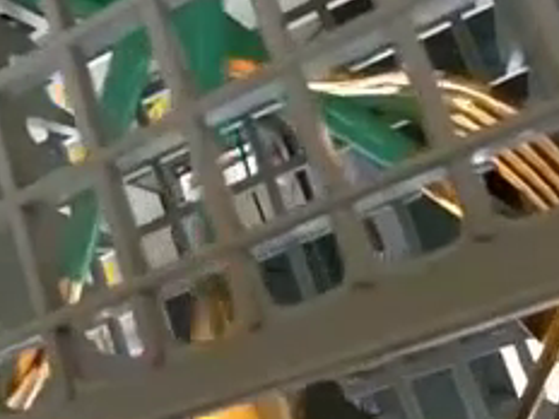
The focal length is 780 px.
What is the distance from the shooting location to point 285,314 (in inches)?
3.07

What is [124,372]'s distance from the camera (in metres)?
0.082

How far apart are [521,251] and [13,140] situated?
0.055 meters

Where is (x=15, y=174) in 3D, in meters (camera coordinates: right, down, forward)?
(-0.030, -0.004, 0.085)

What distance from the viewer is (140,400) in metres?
0.080

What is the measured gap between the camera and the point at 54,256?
8.4 centimetres

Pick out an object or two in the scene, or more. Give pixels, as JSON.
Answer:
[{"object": "silverware", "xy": [540, 167]}]

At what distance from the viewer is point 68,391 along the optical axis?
8.2 centimetres

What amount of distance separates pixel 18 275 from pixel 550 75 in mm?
60

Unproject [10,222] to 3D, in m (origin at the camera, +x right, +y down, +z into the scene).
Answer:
(-0.030, 0.001, 0.084)

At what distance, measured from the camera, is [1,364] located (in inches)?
3.53

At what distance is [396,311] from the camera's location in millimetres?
74

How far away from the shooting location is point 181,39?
88 millimetres
